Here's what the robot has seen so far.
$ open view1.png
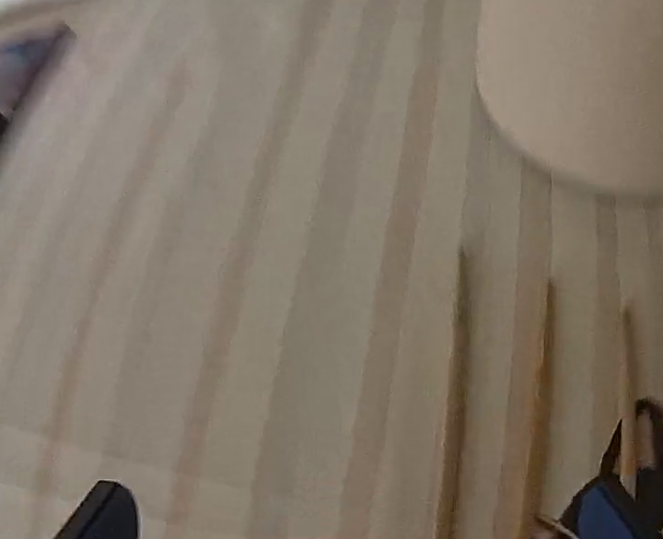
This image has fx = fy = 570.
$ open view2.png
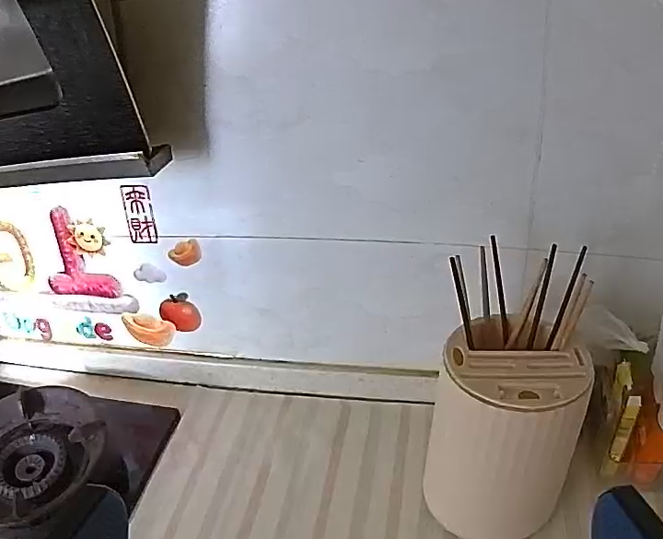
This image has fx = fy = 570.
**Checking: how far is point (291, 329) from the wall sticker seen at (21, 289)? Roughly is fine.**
Approximately 43 centimeters.

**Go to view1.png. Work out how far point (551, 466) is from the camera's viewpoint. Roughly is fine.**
Approximately 20 centimeters.

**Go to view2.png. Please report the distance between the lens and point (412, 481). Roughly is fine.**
Approximately 61 centimeters.

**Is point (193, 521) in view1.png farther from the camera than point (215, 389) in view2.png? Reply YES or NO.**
NO.

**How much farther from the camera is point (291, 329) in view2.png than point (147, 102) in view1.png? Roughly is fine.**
38 centimeters.

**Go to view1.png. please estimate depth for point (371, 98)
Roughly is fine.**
Approximately 30 centimeters.

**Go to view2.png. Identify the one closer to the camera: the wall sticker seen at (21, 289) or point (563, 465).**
Point (563, 465).

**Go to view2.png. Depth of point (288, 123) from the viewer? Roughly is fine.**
Approximately 58 centimeters.

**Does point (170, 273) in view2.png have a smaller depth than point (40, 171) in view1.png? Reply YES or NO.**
NO.

